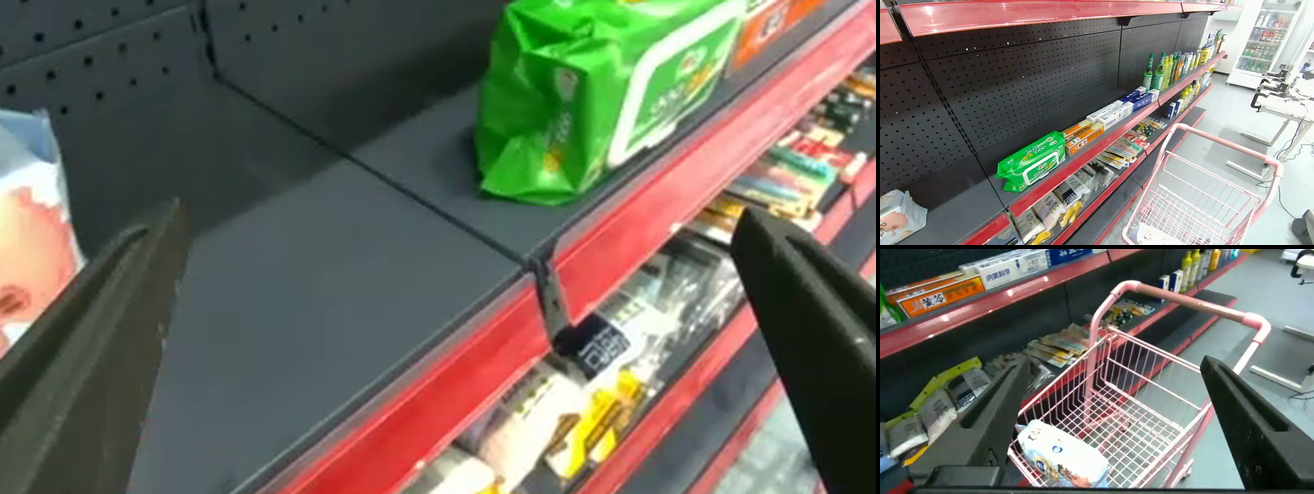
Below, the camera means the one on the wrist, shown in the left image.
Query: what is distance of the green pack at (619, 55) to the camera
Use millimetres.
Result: 341 mm
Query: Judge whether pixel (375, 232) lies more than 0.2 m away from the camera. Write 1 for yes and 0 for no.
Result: 1
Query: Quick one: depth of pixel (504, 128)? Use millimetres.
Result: 391 mm
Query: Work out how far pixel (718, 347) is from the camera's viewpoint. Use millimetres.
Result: 890 mm
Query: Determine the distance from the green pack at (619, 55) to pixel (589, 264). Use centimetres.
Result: 11.4 cm
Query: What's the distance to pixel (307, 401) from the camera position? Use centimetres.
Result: 30.8 cm
